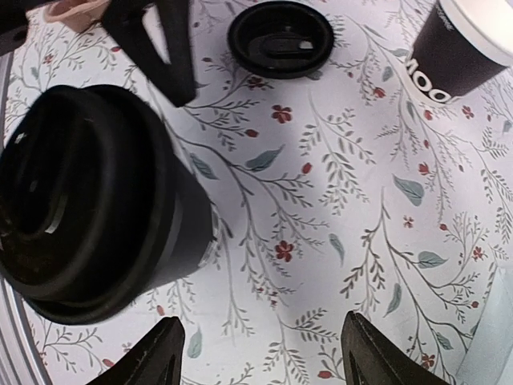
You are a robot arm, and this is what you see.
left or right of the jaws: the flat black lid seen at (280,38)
right
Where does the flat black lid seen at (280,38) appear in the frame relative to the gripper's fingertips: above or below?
above
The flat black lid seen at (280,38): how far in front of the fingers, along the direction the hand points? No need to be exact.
about 0.19 m
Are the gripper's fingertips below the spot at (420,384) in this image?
no
